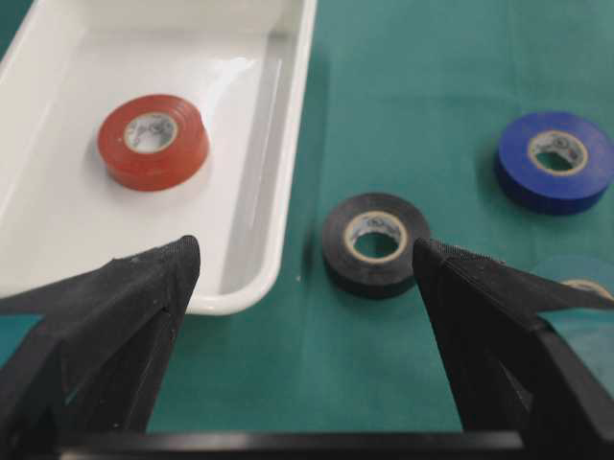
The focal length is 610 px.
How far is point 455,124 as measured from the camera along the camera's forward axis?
1.437 ft

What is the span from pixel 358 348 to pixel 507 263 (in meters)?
0.107

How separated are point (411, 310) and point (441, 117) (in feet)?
0.519

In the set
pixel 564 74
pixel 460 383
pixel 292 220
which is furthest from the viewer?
pixel 564 74

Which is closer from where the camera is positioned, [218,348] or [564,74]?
[218,348]

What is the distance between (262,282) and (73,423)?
0.764 feet

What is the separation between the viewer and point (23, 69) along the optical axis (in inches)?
17.85

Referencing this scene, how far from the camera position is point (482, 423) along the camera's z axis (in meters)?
0.123

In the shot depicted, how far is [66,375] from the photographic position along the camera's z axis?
0.091m

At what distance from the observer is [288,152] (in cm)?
37.8

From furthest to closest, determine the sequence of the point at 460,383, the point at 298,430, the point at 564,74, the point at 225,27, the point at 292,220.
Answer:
the point at 225,27 → the point at 564,74 → the point at 292,220 → the point at 298,430 → the point at 460,383

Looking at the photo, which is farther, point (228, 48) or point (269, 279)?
point (228, 48)

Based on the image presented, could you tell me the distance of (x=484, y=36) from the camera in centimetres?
48.9

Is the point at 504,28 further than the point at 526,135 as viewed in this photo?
Yes

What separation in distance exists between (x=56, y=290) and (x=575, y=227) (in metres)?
0.348

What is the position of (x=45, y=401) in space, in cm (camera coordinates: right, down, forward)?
(-3.7, 2.6, 8.8)

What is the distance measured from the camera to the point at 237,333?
357 millimetres

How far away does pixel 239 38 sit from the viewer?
50.4 cm

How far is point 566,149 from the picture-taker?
41.1 cm

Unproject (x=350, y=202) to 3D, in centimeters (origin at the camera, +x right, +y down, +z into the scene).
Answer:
(3.3, -1.4, 38.4)

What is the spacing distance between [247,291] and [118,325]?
21.6 cm

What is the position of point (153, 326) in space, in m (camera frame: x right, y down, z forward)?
(-0.033, 0.023, 0.140)

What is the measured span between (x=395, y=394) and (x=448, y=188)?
0.146m
